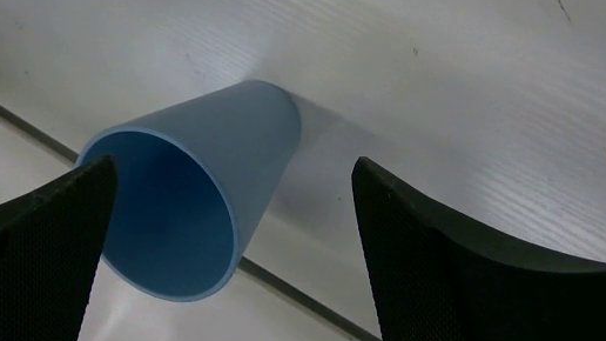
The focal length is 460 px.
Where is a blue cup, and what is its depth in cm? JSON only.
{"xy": [200, 162], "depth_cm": 18.2}
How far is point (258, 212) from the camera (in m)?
0.22
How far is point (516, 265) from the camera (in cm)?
6.3
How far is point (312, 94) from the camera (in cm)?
29.0
